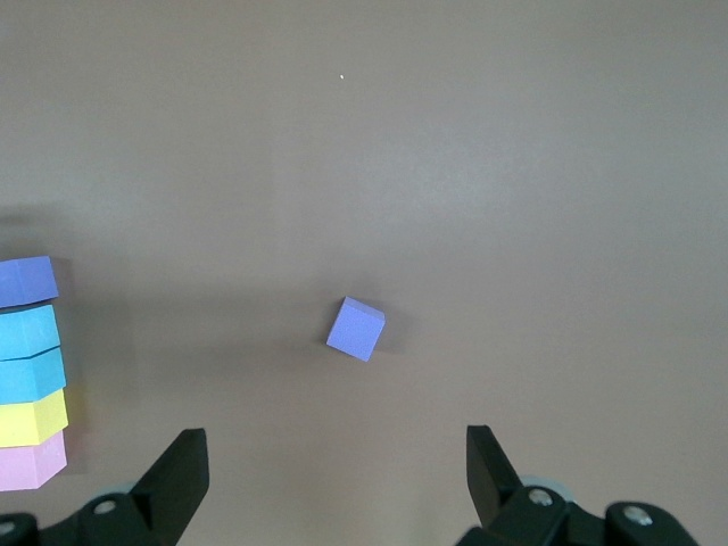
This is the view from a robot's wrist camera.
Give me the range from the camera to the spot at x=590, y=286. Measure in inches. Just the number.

24.8

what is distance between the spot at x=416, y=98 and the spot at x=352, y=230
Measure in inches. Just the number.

7.9

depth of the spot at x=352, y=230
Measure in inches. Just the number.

24.5

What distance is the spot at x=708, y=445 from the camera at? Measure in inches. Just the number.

25.8

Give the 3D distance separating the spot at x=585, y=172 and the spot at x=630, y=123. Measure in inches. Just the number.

3.5

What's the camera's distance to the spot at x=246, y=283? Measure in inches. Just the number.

24.9

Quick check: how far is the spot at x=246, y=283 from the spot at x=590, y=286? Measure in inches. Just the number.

19.5

